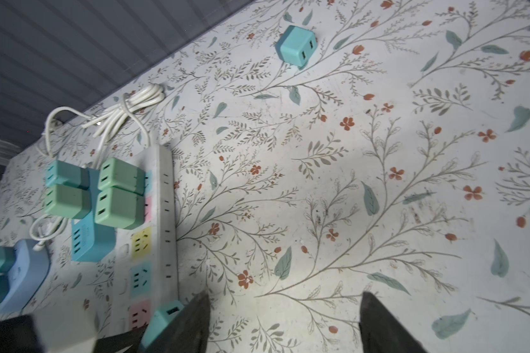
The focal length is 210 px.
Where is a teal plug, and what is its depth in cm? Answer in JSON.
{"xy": [297, 45], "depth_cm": 29.4}
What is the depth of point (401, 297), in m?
0.184
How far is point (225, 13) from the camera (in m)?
0.460
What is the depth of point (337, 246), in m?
0.217
